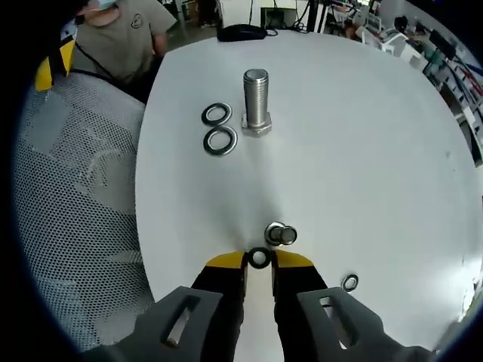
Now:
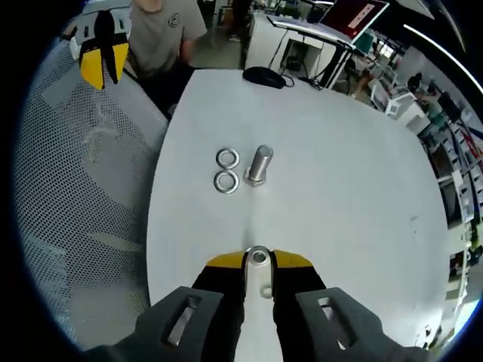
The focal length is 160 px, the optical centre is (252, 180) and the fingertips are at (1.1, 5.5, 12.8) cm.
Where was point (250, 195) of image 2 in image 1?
[254, 148]
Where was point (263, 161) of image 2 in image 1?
[258, 88]
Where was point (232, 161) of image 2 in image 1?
[222, 115]
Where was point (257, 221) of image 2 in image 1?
[270, 178]
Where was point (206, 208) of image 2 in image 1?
[200, 180]
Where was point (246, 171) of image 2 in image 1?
[243, 119]
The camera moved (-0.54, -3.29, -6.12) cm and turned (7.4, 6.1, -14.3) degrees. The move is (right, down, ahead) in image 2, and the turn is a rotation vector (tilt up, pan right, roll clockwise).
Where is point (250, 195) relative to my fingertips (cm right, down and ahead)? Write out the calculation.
Same point in image 1: (254, 148)
Lens distortion: small
Corrected for the turn = (254, 148) rotated by (-7.4, -6.1, 14.3) degrees = (242, 168)
Disparity in y = 168 − 195 = -27 px
Pixels from centre = 168 − 180 = -12 px
Depth = (focal length × move down − pixels from centre × move ahead) ÷ disparity = (160 × (-3.29) − (-12) × (-6.12)) ÷ (-27) = (-526.4 − 73.44) ÷ (-27) = -599.84 ÷ (-27) = 22.2 cm
Right of the camera = (x − centre x) × depth ÷ focal length = (250 − 252) × 22.2 ÷ 160 = -0.3 cm
Down from the camera = (y − centre y) × depth ÷ focal length = (195 − 180) × 22.2 ÷ 160 = 2.1 cm
Offset = (right, down, depth) − fingertips = (-0.3, 2.1, 22.2) − (1.1, 5.5, 12.8) = (-1.4, -3.4, 9.4) cm
Is that point where the fingertips would close? no
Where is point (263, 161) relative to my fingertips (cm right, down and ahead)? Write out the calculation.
Same point in image 1: (258, 88)
Lens distortion: too large to triangulate
Depth by eye ≈ 18.0 cm
Right of the camera = (x − centre x) × depth ÷ focal length = (263 − 252) × 18.0 ÷ 160 = 1.2 cm
Down from the camera = (y − centre y) × depth ÷ focal length = (161 − 180) × 18.0 ÷ 160 = -2.1 cm
Offset = (right, down, depth) − fingertips = (1.2, -2.1, 18.0) − (1.1, 5.5, 12.8) = (0.1, -7.6, 5.2) cm
Is that point where the fingertips would close? no
